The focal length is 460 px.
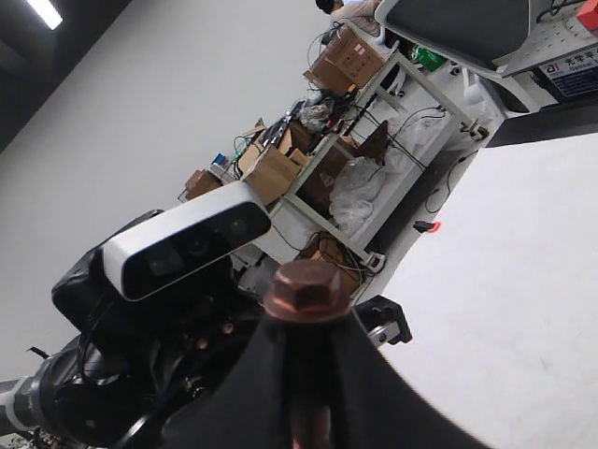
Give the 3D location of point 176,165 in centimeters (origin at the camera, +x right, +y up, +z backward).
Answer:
(-100.7, 31.4, -364.7)

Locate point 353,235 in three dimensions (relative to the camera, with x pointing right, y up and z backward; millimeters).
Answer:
(307, -185, -2762)

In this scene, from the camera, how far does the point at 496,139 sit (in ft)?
2.566

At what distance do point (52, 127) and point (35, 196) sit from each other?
53.2 cm

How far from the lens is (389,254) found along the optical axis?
259.7 centimetres

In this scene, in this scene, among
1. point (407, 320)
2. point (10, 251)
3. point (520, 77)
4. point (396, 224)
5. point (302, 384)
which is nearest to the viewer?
point (302, 384)

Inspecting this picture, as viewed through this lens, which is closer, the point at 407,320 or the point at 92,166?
the point at 407,320

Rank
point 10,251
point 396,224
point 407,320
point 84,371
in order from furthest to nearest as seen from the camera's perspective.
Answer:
1. point 10,251
2. point 396,224
3. point 407,320
4. point 84,371

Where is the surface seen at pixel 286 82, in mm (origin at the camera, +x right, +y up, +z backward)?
(-133, 986, -3714)

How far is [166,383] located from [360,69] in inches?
97.62

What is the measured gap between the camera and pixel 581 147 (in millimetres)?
580

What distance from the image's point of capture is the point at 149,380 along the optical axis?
0.836 ft

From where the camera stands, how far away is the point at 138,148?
3.578 meters

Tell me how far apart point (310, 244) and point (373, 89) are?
1040 mm

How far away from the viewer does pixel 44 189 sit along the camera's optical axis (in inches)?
135.73

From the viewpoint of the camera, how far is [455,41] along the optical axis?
1322mm

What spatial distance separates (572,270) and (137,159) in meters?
3.509

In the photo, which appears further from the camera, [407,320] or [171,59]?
[171,59]

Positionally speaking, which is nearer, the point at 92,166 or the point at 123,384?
the point at 123,384

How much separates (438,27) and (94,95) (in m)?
2.977

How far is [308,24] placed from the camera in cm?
370.4

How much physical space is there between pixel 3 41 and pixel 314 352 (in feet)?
13.589

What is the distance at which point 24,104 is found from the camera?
348.3cm
